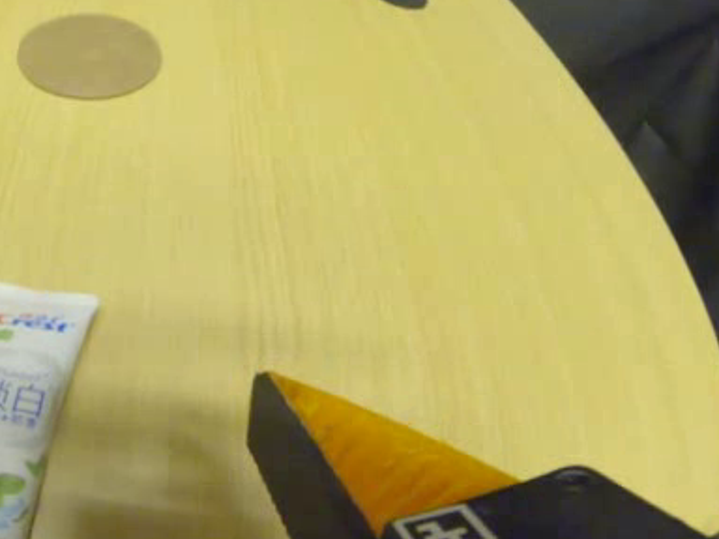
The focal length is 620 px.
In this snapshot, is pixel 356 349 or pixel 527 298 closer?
pixel 356 349

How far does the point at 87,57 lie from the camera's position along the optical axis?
0.319m

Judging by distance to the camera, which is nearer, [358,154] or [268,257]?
[268,257]

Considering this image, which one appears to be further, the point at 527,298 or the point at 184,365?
the point at 527,298

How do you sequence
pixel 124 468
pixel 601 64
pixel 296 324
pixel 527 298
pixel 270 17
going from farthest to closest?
1. pixel 601 64
2. pixel 270 17
3. pixel 527 298
4. pixel 296 324
5. pixel 124 468

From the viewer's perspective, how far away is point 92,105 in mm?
299

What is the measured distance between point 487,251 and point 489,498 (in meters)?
0.243

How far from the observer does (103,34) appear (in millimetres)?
335

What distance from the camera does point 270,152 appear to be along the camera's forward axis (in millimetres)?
323

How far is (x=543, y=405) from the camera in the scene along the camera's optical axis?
11.48 inches

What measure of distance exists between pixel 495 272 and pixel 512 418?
0.091 meters

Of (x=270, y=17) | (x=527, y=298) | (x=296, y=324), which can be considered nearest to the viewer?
(x=296, y=324)

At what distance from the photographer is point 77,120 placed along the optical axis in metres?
0.290

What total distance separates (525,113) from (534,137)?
2.8 centimetres

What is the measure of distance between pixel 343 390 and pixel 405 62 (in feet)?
0.913

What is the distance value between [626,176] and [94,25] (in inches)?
16.14

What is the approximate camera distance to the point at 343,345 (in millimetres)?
272

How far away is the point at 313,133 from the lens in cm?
34.4

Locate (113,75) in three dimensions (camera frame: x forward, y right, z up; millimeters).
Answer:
(318, -144, 130)

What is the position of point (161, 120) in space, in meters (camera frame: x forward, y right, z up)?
(0.311, -0.108, 0.093)

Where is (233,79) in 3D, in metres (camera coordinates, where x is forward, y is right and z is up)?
(0.349, -0.075, 0.133)

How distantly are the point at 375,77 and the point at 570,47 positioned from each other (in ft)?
1.597

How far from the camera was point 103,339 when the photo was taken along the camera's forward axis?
0.232 meters
